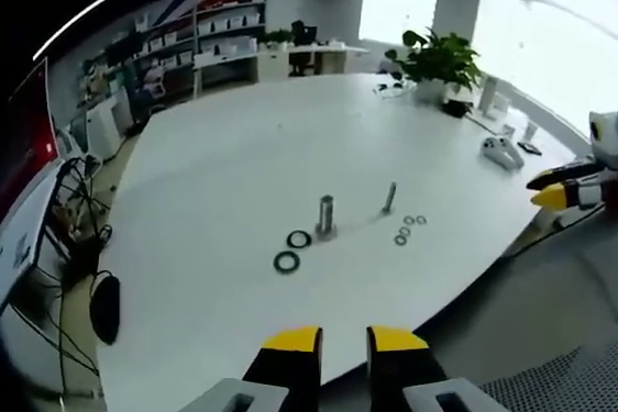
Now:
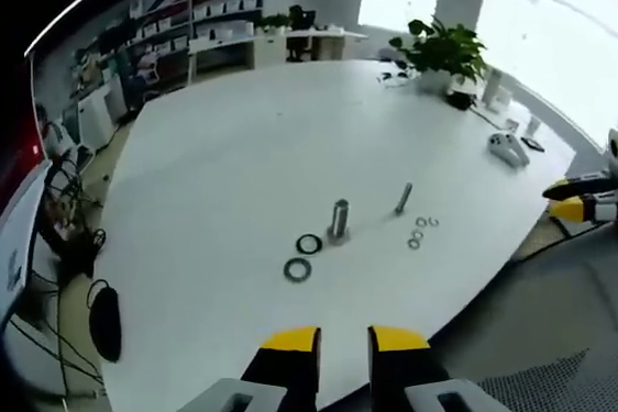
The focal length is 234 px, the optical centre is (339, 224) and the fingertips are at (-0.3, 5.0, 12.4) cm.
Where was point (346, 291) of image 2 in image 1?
[333, 283]
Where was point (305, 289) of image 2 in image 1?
[293, 280]
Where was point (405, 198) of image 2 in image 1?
[391, 197]
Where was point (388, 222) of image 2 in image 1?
[376, 220]
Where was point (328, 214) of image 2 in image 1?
[316, 212]
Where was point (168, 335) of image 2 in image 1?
[165, 324]
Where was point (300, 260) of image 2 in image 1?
[289, 253]
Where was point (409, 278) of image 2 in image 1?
[396, 272]
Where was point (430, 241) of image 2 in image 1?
[418, 238]
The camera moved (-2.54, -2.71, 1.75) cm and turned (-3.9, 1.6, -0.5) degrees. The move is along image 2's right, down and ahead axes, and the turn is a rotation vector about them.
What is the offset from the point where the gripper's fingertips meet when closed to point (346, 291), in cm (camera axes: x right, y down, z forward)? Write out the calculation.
In image 1: (333, 283)
Lens distortion: small
Without the rotation = (333, 283) rotated by (3.9, -1.6, 0.5) degrees = (326, 266)
Shift in y = 266 − 291 = -25 px
Pixels from centre = 266 − 224 = 42 px
Depth = (focal length × move down − pixels from centre × move ahead) / shift = (234 × (-2.71) − 42 × 1.75) / (-25) = (-634.14 − 73.5) / (-25) = -707.64 / (-25) = 28.3 cm
Right of the camera ≈ 0.9 cm
Down from the camera ≈ 8.4 cm
Offset = (right, down, depth) − fingertips = (0.9, 8.4, 28.3) − (-0.3, 5.0, 12.4) = (1.2, 3.4, 15.9) cm
Would closing now pinch that exact spot? no
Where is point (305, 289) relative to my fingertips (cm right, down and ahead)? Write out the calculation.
In image 1: (293, 280)
Lens distortion: small
Without the rotation = (293, 280) rotated by (3.9, -1.6, 0.5) degrees = (286, 263)
Shift in y = 263 − 289 = -26 px
Pixels from centre = 263 − 224 = 39 px
Depth = (focal length × move down − pixels from centre × move ahead) / shift = (234 × (-2.71) − 39 × 1.75) / (-26) = (-634.14 − 68.25) / (-26) = -702.39 / (-26) = 27.0 cm
Right of the camera ≈ -4.1 cm
Down from the camera ≈ 7.8 cm
Offset = (right, down, depth) − fingertips = (-4.1, 7.8, 27.0) − (-0.3, 5.0, 12.4) = (-3.8, 2.8, 14.6) cm
Would closing now pinch that exact spot? no
